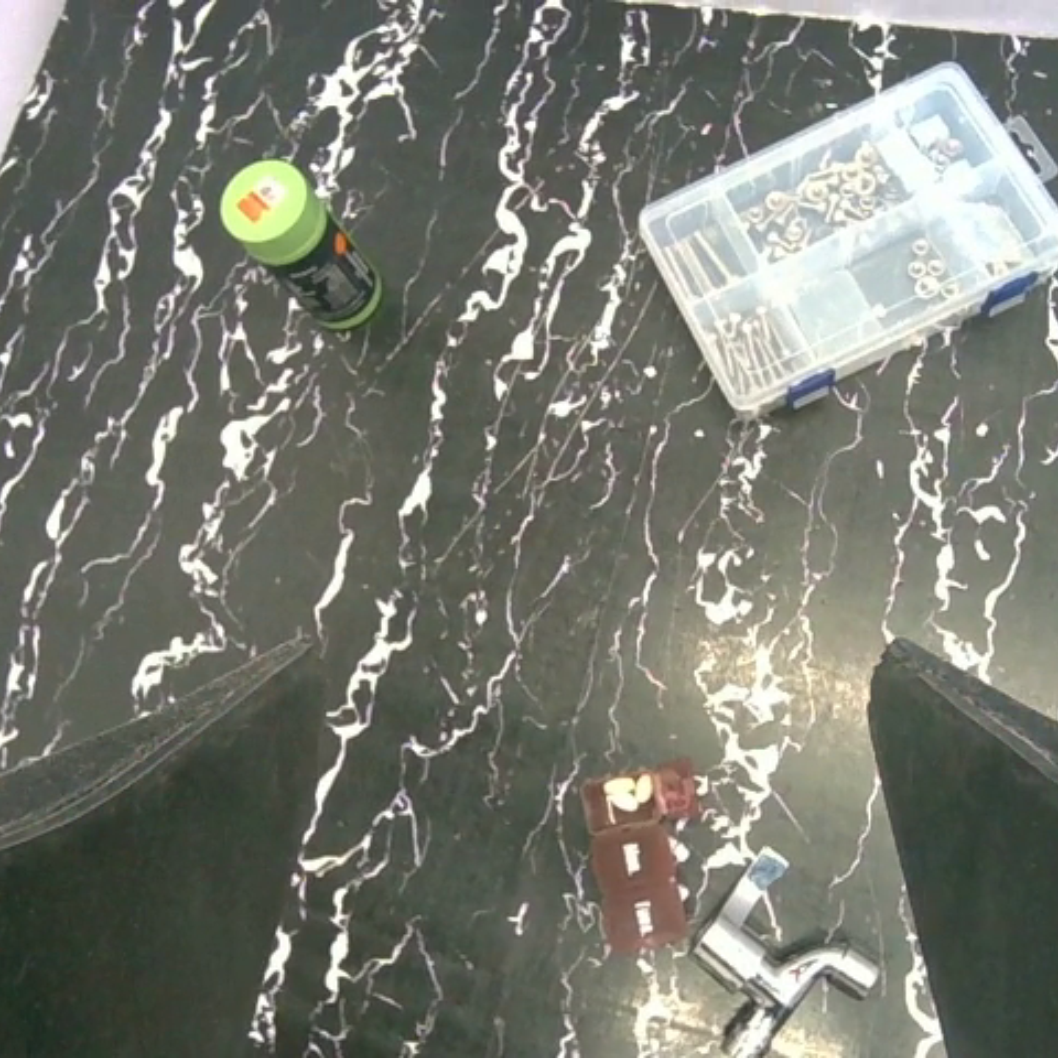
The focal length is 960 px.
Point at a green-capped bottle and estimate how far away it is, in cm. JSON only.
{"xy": [285, 225], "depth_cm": 50.3}
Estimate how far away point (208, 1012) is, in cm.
10.4
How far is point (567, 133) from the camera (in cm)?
61.4
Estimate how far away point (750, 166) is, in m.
0.537
